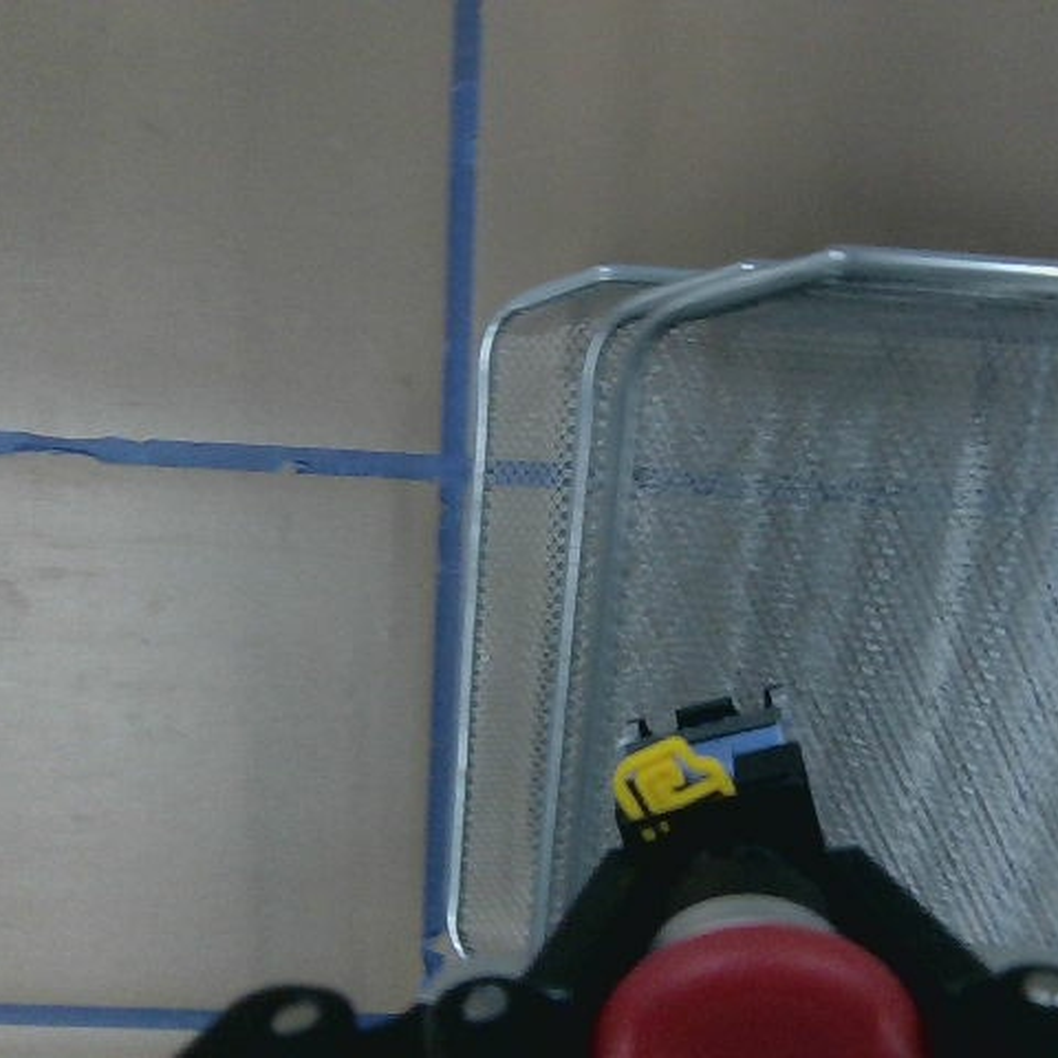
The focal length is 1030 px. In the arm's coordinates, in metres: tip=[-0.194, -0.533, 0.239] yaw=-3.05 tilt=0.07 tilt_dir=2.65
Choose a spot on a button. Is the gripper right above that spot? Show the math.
Button: pixel (752, 999)
Spot straight below the gripper: (732, 898)
Error right in the picture ≈ -0.002 m
Error up in the picture ≈ 0.008 m (as if seen from straight overhead; perspective puts the point's pixel below the landing spot)
Picture right, in the arm's axes = (cos(yaw), sin(yaw)) = (cos(-3.05), sin(-3.05)) = (-0.996, -0.091)
Picture up, in the arm's axes = (-sin(yaw), cos(yaw)) = (0.091, -0.996)
Move = error right * picture right + error up * picture up = -0.002 * (-0.996, -0.091) + 0.008 * (0.091, -0.996) = (0.003, -0.008) m
Goal = tip + move = (-0.194, -0.533) + (0.003, -0.008) = (-0.191, -0.541) m
Distance to move = sqrt(0.003^2 + (-0.008)^2) = 0.009 m
Lined up (within 0.02 m)? 0.009 < 0.02, so yes
